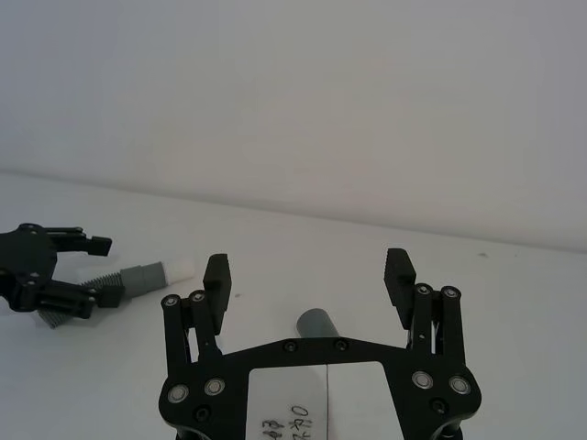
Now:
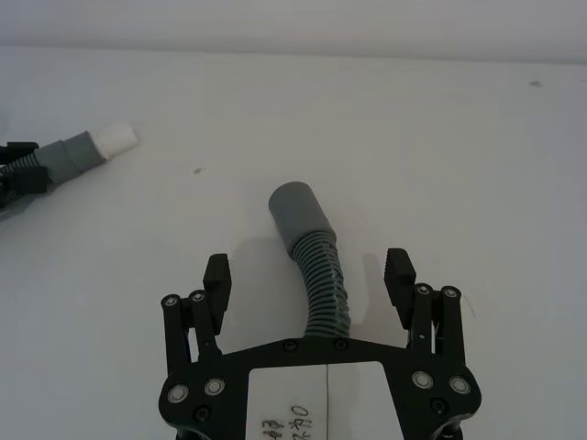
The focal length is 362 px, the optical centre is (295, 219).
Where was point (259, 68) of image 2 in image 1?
[282, 226]
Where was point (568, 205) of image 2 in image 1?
[511, 344]
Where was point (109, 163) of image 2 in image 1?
[169, 288]
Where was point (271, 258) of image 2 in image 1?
hidden
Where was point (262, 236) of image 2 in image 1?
hidden
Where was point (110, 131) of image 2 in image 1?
[174, 263]
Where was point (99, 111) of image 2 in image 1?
[158, 246]
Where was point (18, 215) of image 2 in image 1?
[95, 322]
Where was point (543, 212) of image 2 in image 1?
[494, 347]
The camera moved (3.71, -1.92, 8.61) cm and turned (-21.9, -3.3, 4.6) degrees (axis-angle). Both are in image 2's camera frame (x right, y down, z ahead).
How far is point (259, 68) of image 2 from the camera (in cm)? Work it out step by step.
In image 1: (282, 226)
Lens distortion: small
Corrected for the turn = (282, 226) rotated by (21.9, 3.3, -4.6) degrees = (298, 82)
Disparity in x = 298 - 259 = 39 px
Pixels from centre = 298 - 295 = 3 px
Depth = (focal length * move right - pixels from centre * move ahead) / disparity = (362 * 3.71 - 3 * 8.61) / 39 = (1343.02 - 25.83) / 39 = 1317.19 / 39 = 33.8 cm
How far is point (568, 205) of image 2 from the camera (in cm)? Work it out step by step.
In image 1: (511, 344)
Lens distortion: small
Corrected for the turn = (511, 344) rotated by (21.9, 3.3, -4.6) degrees = (533, 185)
Disparity in x = 533 - 568 = -35 px
Pixels from centre = 533 - 295 = 238 px
Depth = (focal length * move right - pixels from centre * move ahead) / disparity = (362 * 3.71 - 238 * 8.61) / (-35) = (1343.02 - 2049.18) / (-35) = -706.16 / (-35) = 20.2 cm
